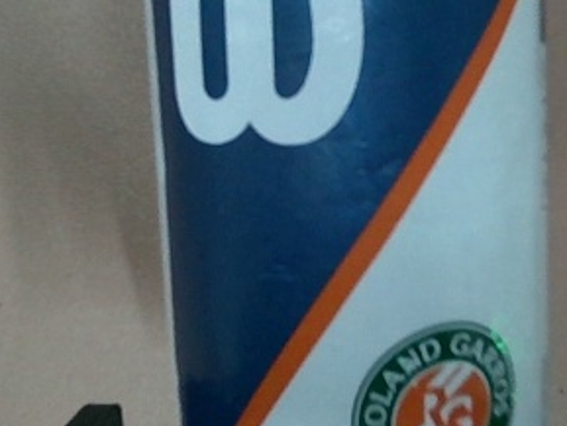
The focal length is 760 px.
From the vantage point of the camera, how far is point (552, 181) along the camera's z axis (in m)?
0.184

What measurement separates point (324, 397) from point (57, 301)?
9.9 centimetres

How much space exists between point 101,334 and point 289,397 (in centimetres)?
9.0

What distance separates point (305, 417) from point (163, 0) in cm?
6.9

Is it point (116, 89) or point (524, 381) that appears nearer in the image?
point (524, 381)

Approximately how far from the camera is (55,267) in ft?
0.642

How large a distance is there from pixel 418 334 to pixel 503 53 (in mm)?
45

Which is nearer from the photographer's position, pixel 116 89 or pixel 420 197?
pixel 420 197

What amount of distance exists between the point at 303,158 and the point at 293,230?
0.011m

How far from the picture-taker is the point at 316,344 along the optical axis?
118 mm

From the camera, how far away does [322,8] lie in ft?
0.352

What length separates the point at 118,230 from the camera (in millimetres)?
193

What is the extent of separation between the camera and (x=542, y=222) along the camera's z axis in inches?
5.01

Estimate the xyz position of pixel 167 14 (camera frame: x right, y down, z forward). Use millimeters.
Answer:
(-18, -31, 123)

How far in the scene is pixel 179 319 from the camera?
0.447 feet

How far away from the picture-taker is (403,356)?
4.60 inches

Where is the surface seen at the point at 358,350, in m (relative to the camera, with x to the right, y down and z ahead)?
(0.012, 0.021, 0.117)

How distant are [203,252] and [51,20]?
0.088m

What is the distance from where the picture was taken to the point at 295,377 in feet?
0.394

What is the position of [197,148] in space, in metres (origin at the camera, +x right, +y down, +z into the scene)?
(-0.013, -0.010, 0.122)
